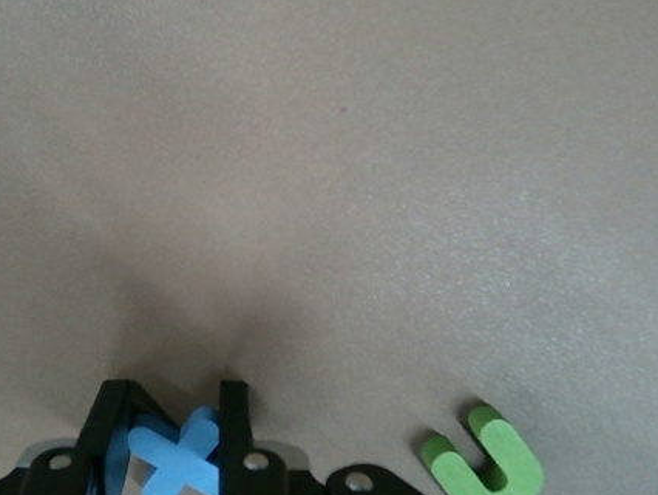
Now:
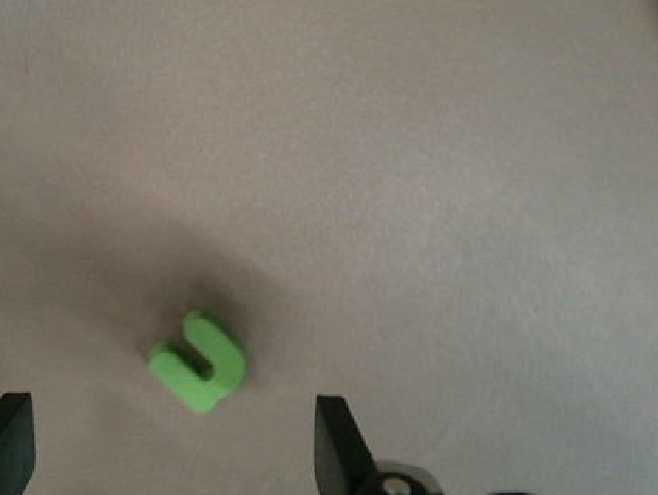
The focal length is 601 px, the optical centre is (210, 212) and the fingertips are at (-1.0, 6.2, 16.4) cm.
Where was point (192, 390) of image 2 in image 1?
out of view
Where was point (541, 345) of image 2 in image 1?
out of view
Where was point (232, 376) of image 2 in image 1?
[526, 490]
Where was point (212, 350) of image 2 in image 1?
[510, 459]
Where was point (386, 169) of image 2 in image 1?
out of view
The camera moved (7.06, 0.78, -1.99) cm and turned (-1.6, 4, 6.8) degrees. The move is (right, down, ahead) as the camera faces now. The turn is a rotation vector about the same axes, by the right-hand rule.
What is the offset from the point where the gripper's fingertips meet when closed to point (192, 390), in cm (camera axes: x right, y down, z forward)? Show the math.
Same point in image 1: out of view, so can't triangulate
Estimated depth ≈ 17.6 cm
Right of the camera = (x − centre x) × depth ÷ focal length = (192 − 210) × 17.6 ÷ 601 = -0.5 cm
Down from the camera = (y − centre y) × depth ÷ focal length = (390 − 212) × 17.6 ÷ 601 = 5.2 cm
From the fingertips = (right, down, depth) − fingertips = (-0.5, 5.2, 17.6) − (-1.0, 6.2, 16.4) = (0.5, -1.0, 1.2) cm
Would closing now pinch that exact spot? maybe
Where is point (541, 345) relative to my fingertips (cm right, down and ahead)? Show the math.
Same point in image 1: out of view, so can't triangulate
Estimated depth ≈ 18.5 cm
Right of the camera = (x − centre x) × depth ÷ focal length = (541 − 210) × 18.5 ÷ 601 = 10.2 cm
Down from the camera = (y − centre y) × depth ÷ focal length = (345 − 212) × 18.5 ÷ 601 = 4.1 cm
From the fingertips = (right, down, depth) − fingertips = (10.2, 4.1, 18.5) − (-1.0, 6.2, 16.4) = (11.2, -2.1, 2.1) cm
Would closing now pinch that exact spot? no
